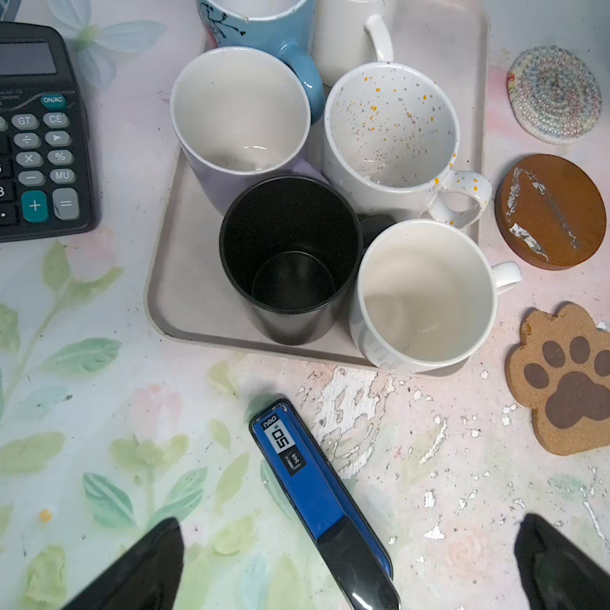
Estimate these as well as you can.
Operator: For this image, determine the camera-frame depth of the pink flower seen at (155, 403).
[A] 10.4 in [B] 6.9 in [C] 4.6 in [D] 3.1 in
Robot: A
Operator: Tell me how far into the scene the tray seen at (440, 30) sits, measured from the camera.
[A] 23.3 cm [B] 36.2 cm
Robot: B
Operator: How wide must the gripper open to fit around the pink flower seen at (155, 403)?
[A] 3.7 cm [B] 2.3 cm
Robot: A
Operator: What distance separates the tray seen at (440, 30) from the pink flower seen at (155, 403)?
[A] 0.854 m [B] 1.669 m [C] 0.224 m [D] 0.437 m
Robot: D
